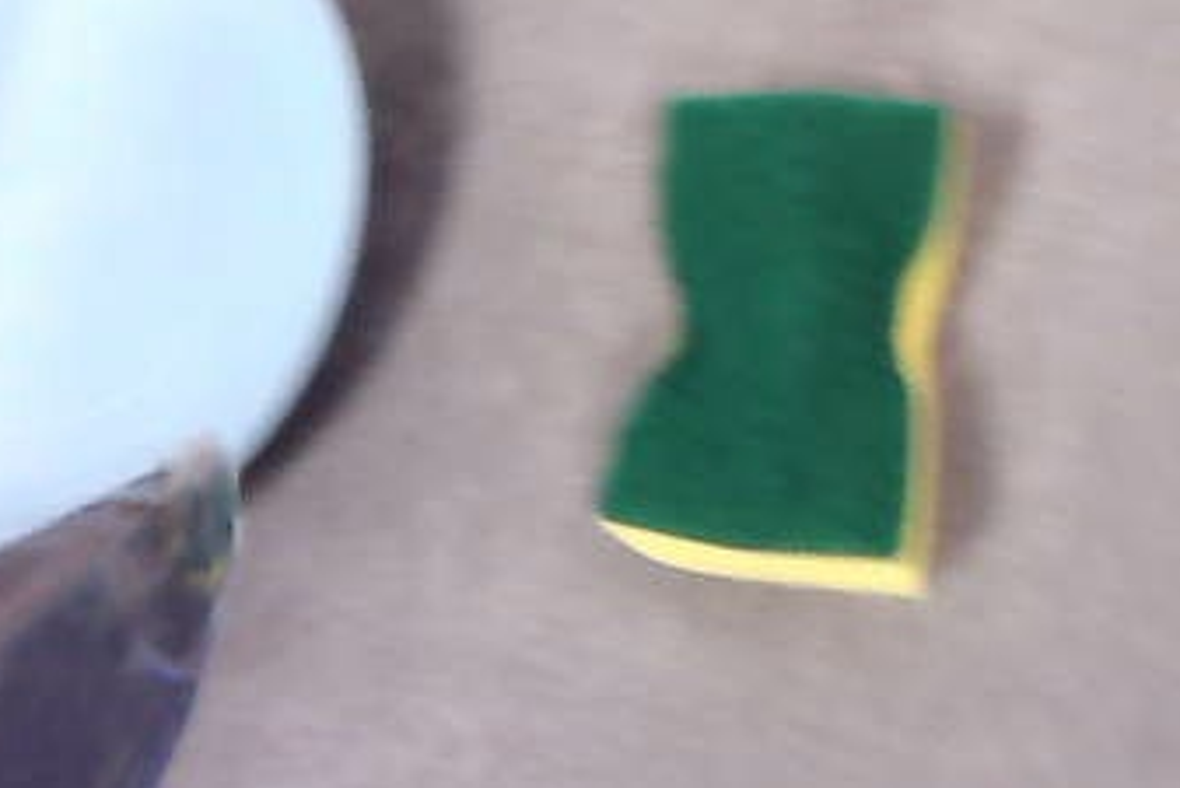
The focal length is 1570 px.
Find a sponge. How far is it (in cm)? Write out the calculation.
Location: (779, 446)
Edge pixels: (760, 580), (814, 92)
Apparent span = √((814 − 760)² + (580 − 92)²) = 491 px
Actual span ≈ 10.4 cm
Depth = focal length × actual span ÷ apparent span = 1570 × 10.4 ÷ 491 = 33.3 cm
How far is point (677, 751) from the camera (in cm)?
33.5
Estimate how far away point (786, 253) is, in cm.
33.6
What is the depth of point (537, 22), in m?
0.420
